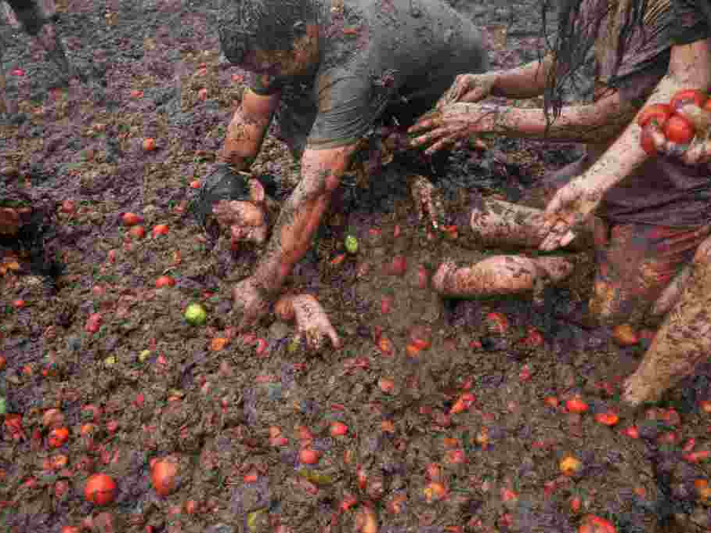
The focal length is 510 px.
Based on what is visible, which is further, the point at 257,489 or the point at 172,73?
the point at 172,73

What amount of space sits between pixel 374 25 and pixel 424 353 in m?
1.55

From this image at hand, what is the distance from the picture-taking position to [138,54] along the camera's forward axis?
511 centimetres

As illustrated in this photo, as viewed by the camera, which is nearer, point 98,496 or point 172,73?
point 98,496

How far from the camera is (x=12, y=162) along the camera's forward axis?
3.75 metres

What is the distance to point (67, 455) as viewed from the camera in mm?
2137

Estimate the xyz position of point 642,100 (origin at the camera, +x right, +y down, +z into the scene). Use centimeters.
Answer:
(121, -70, 217)

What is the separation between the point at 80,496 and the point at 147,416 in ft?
1.24

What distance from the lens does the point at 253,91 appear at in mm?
2765

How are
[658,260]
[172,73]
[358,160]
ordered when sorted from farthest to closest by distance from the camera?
[172,73]
[358,160]
[658,260]

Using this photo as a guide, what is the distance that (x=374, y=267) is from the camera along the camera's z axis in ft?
9.09

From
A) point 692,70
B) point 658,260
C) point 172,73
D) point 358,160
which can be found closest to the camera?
point 692,70

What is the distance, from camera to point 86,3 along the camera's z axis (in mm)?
5923

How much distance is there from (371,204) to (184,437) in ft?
5.25

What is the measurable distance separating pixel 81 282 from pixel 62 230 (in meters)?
0.49

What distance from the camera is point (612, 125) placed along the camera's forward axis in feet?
7.55

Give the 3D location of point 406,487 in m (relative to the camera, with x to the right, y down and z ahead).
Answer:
(0.20, 0.86, 1.99)

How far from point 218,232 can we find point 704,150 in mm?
2322

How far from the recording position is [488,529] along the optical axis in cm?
186

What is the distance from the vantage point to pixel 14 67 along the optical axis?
5009mm

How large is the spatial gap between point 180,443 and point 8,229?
1.79 m

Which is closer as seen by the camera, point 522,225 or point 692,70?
point 692,70

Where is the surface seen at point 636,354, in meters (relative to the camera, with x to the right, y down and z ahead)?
(1.31, 0.41, 2.40)
